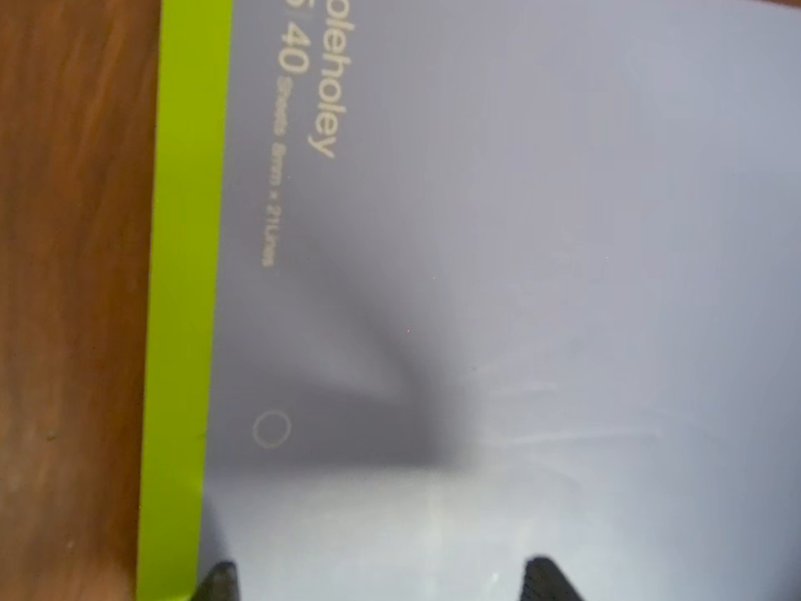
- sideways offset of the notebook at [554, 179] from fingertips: Right: 0.032 metres
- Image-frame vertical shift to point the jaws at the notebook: Up
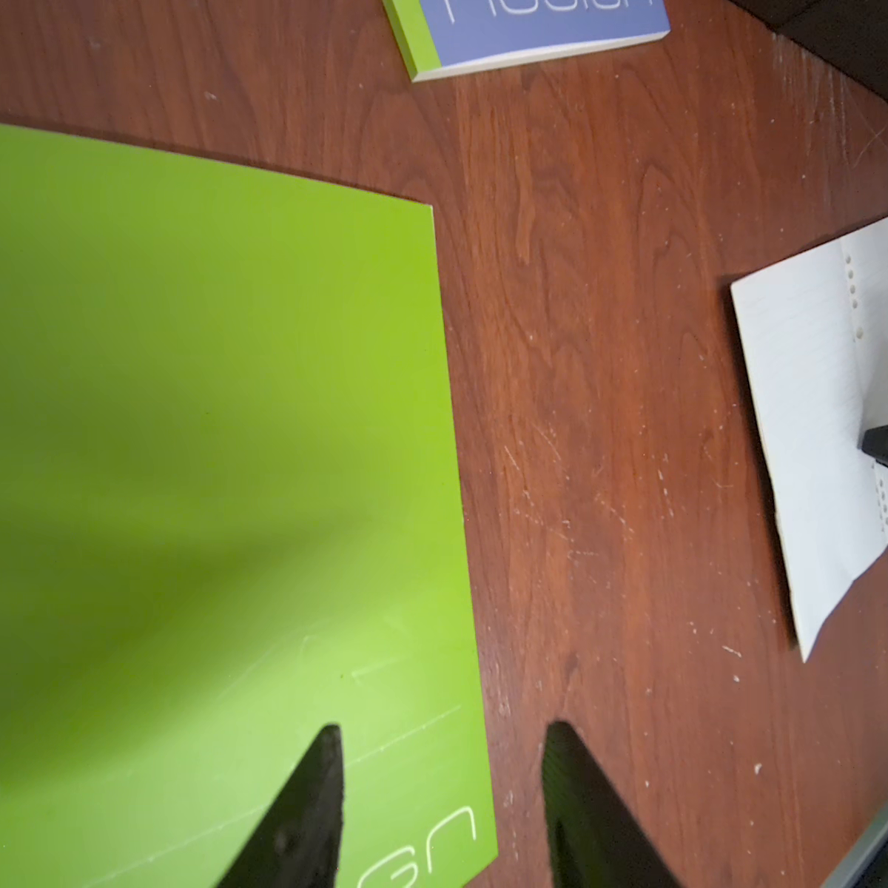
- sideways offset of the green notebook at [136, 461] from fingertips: Left: 0.078 metres
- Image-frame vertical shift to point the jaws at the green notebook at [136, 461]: Up
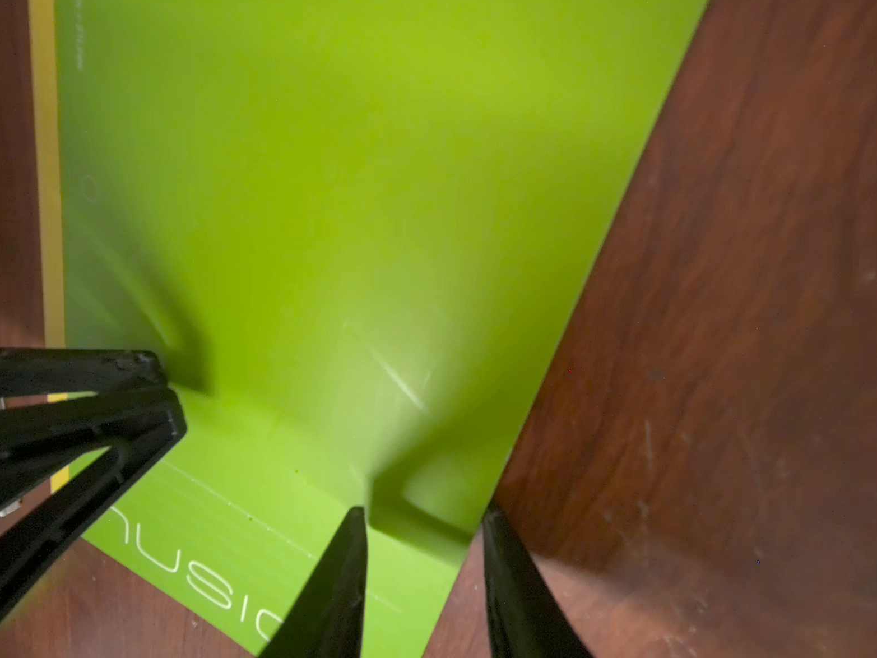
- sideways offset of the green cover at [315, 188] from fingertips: Left: 0.028 metres
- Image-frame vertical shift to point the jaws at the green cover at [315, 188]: Up
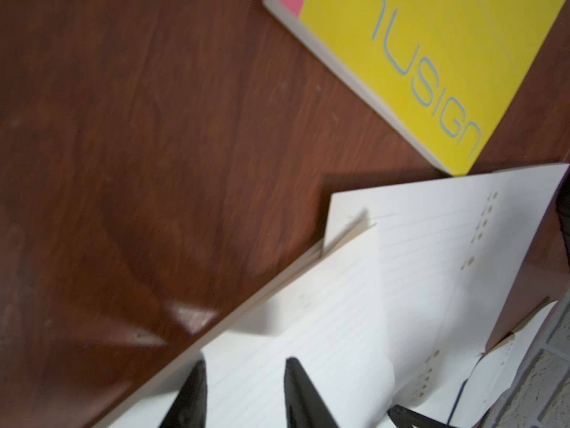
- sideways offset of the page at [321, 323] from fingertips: Right: 0.036 metres
